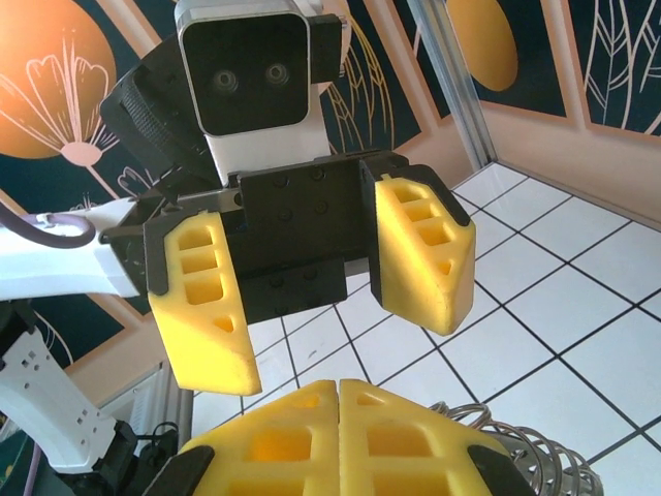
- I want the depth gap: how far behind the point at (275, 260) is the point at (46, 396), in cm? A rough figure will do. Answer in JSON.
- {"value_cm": 25}
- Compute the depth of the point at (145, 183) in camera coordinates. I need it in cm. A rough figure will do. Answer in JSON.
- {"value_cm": 70}
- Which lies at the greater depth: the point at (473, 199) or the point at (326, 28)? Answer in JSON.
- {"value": "point at (473, 199)"}
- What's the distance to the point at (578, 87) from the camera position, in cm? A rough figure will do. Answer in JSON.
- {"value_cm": 51}
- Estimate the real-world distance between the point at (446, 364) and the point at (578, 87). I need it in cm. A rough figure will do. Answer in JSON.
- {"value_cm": 39}
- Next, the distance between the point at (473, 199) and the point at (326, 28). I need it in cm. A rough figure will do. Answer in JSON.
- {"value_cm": 63}
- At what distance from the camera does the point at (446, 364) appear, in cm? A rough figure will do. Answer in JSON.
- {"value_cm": 51}
